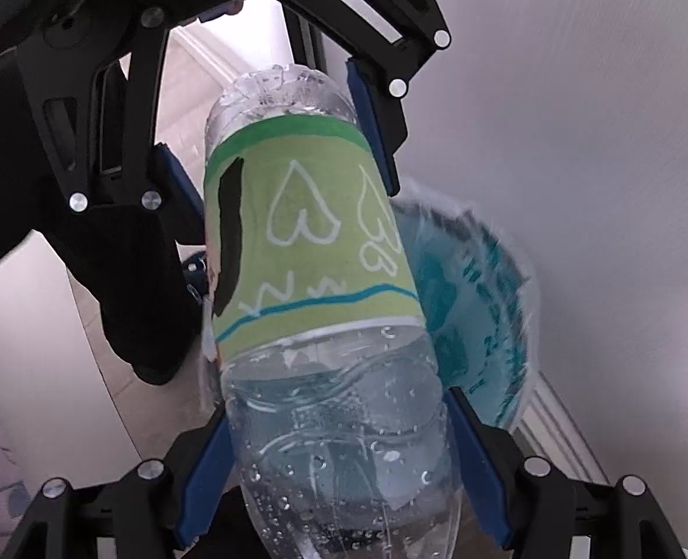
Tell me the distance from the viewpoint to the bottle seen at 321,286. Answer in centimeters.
8.6cm
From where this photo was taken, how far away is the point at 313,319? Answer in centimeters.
8.3cm
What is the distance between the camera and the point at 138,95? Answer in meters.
0.085m
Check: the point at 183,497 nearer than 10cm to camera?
Yes
